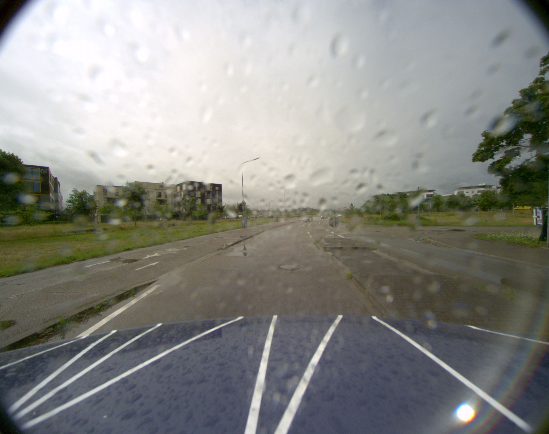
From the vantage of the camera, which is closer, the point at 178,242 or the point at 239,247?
the point at 239,247

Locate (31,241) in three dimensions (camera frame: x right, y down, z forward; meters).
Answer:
(-19.69, 1.76, 15.52)

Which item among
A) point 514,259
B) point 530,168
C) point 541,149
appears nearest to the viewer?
point 514,259

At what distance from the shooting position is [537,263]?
6.03 m

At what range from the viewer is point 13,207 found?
48.9 feet

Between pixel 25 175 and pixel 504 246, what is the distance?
31.1 metres

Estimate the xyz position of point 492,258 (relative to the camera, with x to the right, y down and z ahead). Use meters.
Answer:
(7.71, 1.39, 6.84)

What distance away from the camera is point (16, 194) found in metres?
15.2

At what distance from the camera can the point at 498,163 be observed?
40.5 feet

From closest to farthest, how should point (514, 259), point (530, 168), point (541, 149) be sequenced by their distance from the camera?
point (514, 259) < point (541, 149) < point (530, 168)

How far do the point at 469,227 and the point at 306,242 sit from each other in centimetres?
2334

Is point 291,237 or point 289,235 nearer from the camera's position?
point 291,237

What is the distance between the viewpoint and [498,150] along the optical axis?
12.7 meters

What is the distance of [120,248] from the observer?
9.60 metres

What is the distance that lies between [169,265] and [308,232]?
45.4 feet

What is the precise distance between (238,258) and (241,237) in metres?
7.41

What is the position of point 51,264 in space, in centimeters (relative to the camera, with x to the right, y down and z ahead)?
(-754, 153, 647)

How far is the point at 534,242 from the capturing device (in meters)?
7.91

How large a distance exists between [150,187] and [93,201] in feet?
165

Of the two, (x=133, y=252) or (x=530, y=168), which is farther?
(x=530, y=168)

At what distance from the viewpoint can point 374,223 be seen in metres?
30.1

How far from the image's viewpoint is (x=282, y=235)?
48.9ft

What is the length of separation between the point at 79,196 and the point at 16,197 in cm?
2072
